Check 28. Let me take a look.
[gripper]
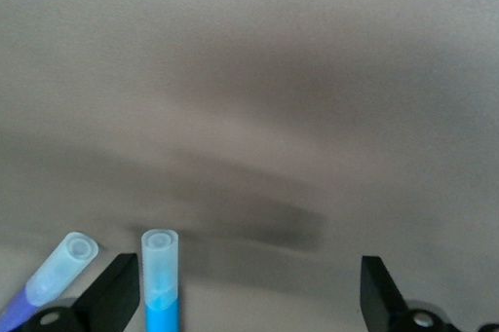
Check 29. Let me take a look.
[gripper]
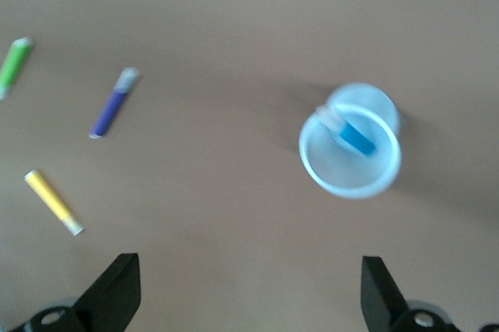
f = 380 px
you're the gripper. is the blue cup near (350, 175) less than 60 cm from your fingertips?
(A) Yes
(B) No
A
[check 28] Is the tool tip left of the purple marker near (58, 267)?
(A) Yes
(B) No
B
